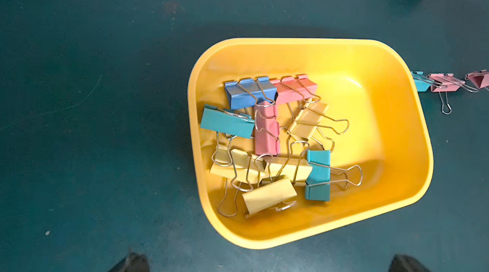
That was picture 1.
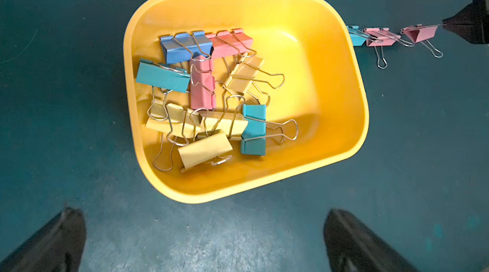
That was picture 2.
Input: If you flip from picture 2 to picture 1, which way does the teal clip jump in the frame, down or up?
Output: Down.
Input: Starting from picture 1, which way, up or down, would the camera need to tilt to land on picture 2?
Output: Down.
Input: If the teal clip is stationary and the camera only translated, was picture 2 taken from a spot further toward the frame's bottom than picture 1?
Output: Yes.
